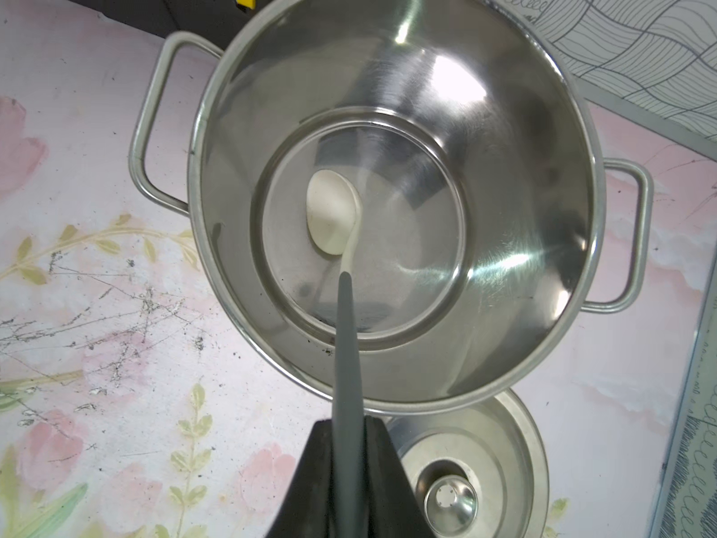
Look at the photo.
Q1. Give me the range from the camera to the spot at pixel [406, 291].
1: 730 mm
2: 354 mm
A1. 2

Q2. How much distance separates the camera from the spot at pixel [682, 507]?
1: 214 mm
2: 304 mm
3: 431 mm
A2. 3

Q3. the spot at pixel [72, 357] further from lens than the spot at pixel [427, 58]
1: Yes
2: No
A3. 1

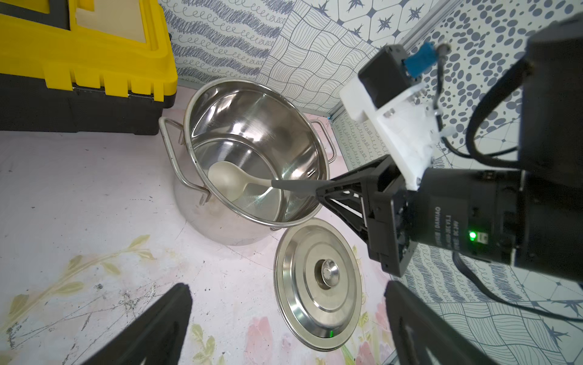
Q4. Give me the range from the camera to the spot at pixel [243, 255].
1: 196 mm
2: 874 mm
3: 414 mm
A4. 3

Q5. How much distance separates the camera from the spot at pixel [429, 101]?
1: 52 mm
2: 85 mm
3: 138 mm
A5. 3

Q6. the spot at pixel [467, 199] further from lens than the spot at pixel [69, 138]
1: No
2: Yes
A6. 1

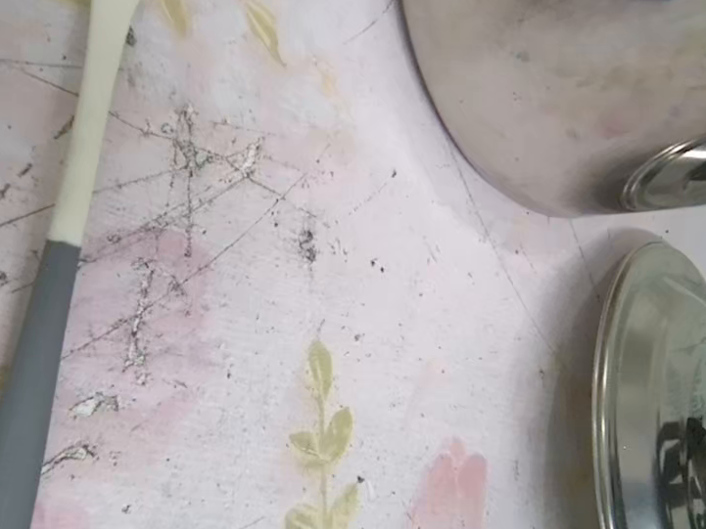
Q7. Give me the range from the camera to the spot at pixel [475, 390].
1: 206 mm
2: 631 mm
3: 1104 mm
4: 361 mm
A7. 4

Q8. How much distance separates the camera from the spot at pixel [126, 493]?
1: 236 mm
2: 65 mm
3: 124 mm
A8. 1

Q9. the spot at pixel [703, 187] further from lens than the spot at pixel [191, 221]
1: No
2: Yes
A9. 2

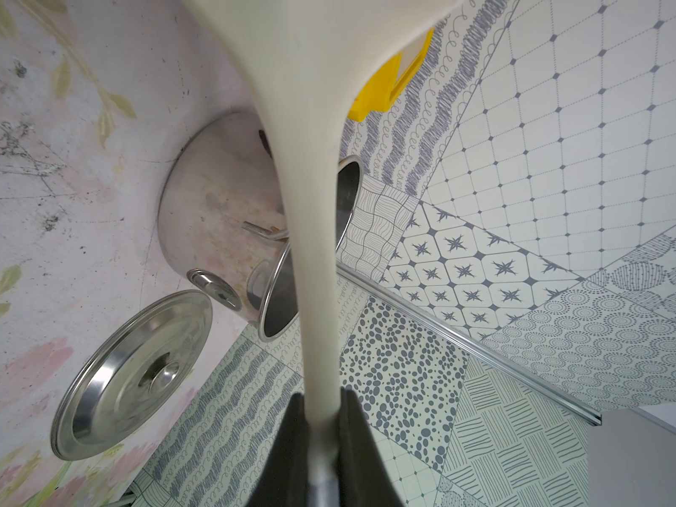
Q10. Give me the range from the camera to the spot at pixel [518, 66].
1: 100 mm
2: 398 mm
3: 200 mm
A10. 2

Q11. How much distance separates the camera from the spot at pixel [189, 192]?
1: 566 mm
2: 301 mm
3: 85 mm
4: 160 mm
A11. 2

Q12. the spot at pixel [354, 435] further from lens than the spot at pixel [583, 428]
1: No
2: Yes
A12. 1

